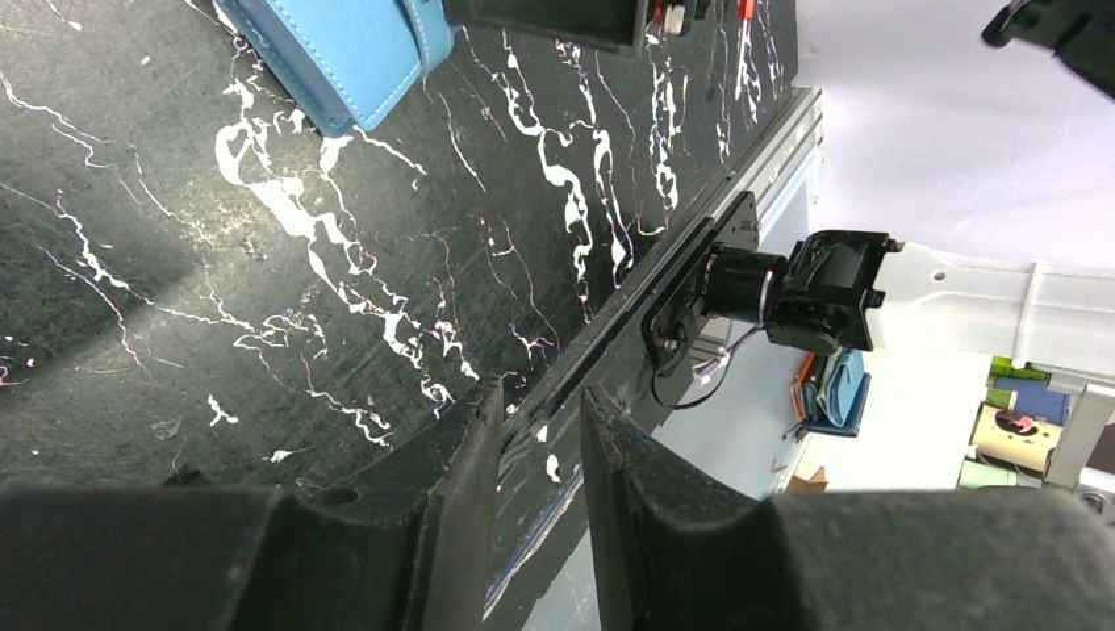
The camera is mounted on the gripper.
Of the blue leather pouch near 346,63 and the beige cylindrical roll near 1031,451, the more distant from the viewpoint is the beige cylindrical roll.
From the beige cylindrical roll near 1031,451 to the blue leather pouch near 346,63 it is 3.095 metres.
